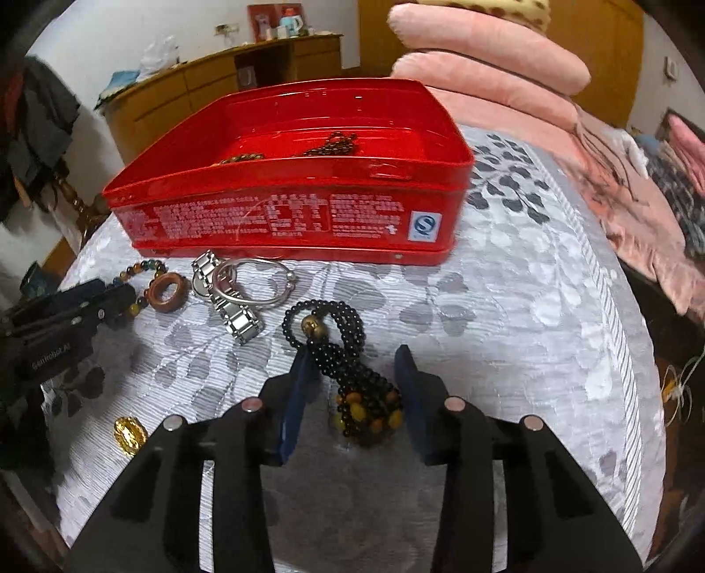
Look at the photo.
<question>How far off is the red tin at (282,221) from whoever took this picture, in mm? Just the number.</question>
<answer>139</answer>
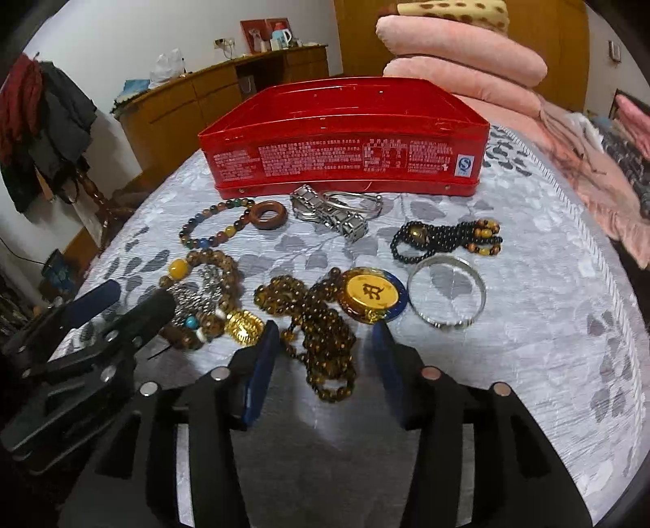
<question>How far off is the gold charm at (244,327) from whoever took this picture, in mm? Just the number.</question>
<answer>126</answer>
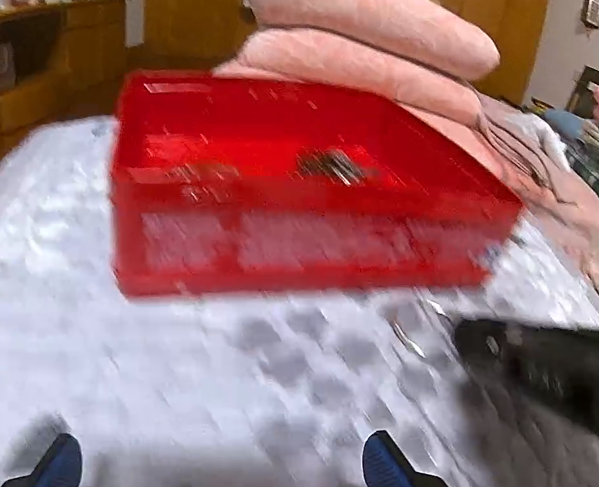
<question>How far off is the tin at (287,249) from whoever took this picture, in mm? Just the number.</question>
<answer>191</answer>
